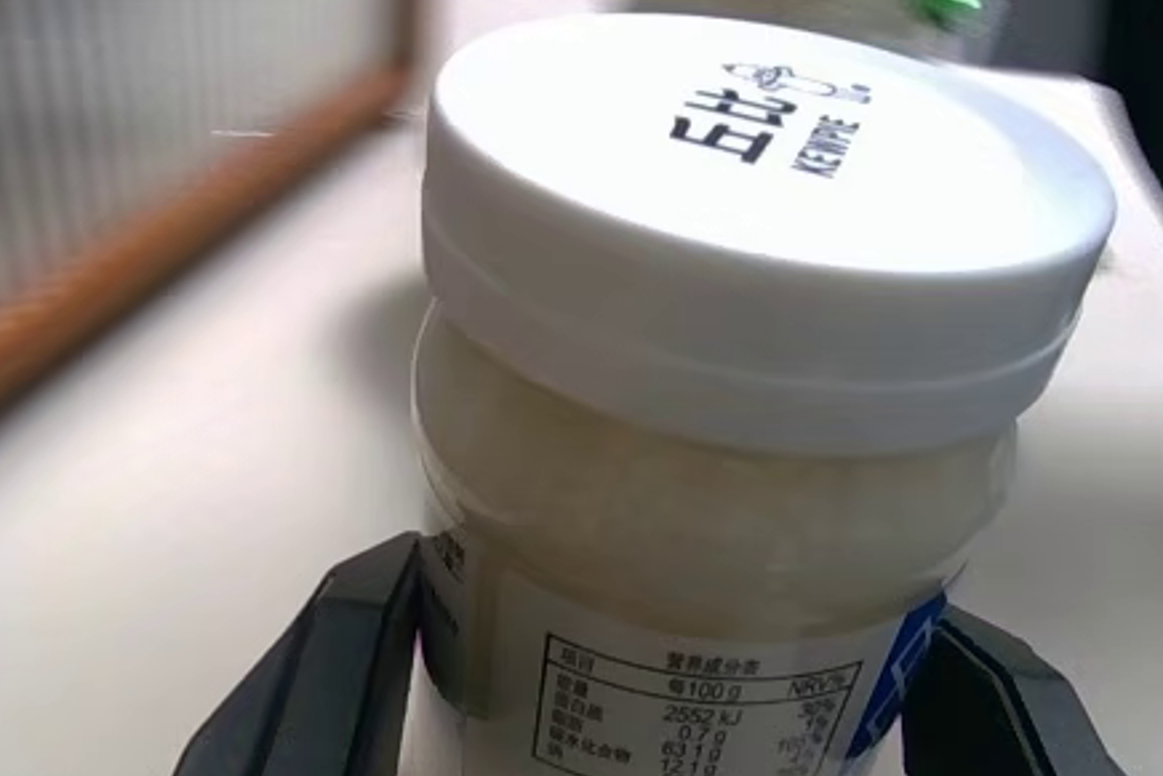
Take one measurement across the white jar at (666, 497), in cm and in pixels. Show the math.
Physical span ≈ 4.5 cm
Edge pixels: (428, 477), (984, 525)
Span in the image = √((984 − 428)² + (525 − 477)²) = 558 px
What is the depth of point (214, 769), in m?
0.074
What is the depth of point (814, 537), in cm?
7.6
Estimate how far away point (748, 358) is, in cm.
6.8
